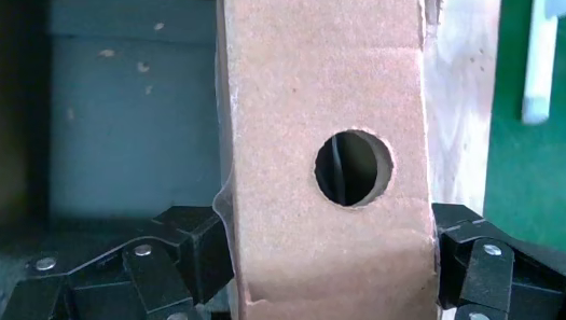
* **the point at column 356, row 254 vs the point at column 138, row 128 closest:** The point at column 356, row 254
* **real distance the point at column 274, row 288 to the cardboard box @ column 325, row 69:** 57 mm
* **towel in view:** False
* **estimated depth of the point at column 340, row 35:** 121 mm
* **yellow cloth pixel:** No yellow cloth visible
